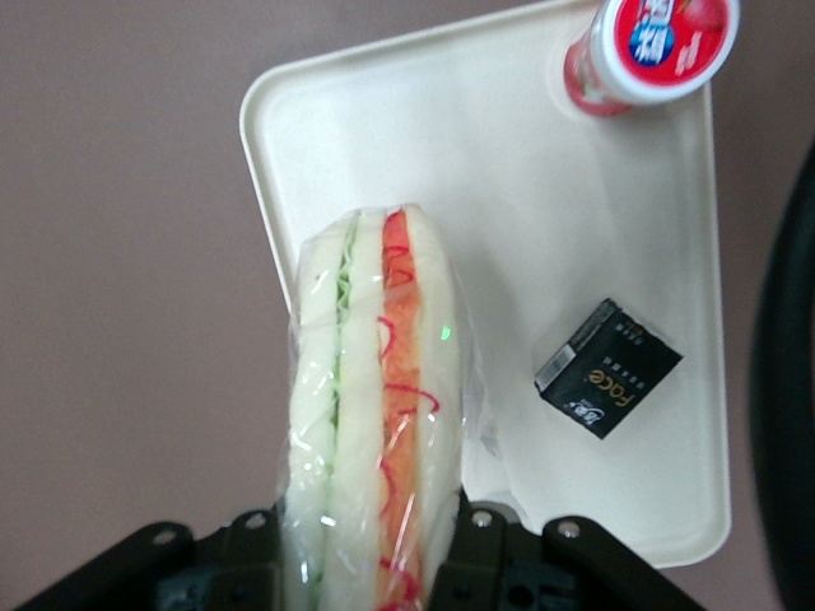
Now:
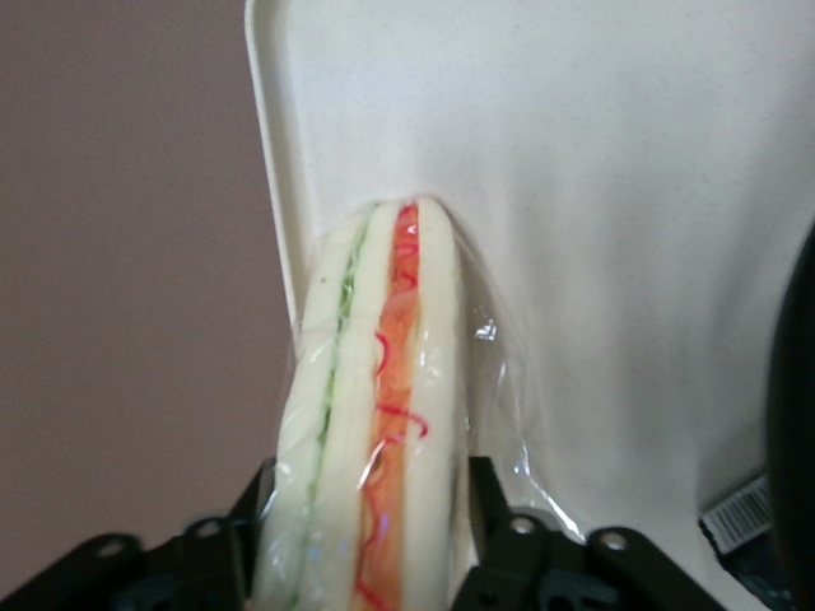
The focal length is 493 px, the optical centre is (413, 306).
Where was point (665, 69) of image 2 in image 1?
[476, 138]
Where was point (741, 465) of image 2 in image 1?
[552, 346]
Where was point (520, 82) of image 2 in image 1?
[401, 149]
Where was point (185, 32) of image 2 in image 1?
[196, 133]
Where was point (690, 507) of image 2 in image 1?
[530, 375]
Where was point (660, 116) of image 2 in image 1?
[478, 162]
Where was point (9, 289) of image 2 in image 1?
[80, 308]
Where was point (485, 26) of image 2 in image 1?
[378, 121]
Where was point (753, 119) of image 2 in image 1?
[523, 160]
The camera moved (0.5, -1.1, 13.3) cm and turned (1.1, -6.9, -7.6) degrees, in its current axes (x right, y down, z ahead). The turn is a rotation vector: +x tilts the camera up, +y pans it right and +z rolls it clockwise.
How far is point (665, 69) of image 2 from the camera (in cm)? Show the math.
In image 1: (476, 138)
Lens distortion: small
With the camera's turn undone = (476, 138) rotated by (-1.1, 6.9, 7.6) degrees = (559, 158)
Disparity in x = 559 - 665 = -106 px
Pixels from centre = 559 - 413 = 146 px
Depth = (focal length * move right - pixels from centre * move ahead) / disparity = (493 * 0.5 - 146 * 13.3) / (-106) = (246.5 - 1941.8) / (-106) = -1695.3 / (-106) = 16.0 cm
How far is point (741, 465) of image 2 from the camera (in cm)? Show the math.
In image 1: (552, 346)
Lens distortion: small
With the camera's turn undone = (552, 346) rotated by (-1.1, 6.9, 7.6) degrees = (611, 380)
Disparity in x = 611 - 741 = -130 px
Pixels from centre = 611 - 413 = 198 px
Depth = (focal length * move right - pixels from centre * move ahead) / disparity = (493 * 0.5 - 198 * 13.3) / (-130) = (246.5 - 2633.4) / (-130) = -2386.9 / (-130) = 18.4 cm
